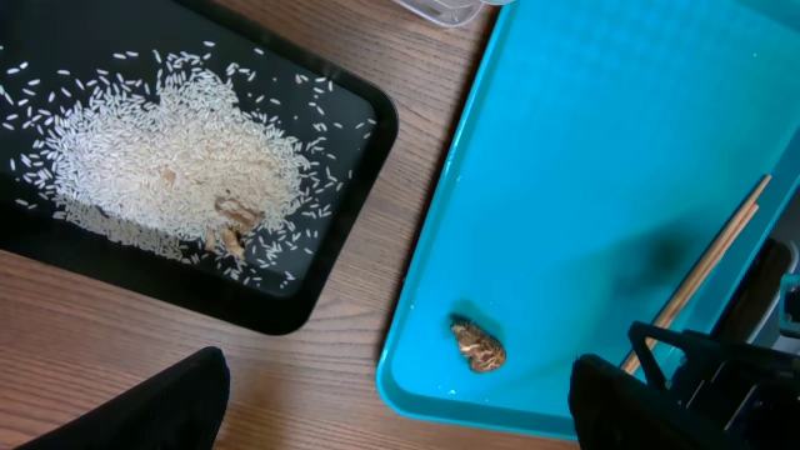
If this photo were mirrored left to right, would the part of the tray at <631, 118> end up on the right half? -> no
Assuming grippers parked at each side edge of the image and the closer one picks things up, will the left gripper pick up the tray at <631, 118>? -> no
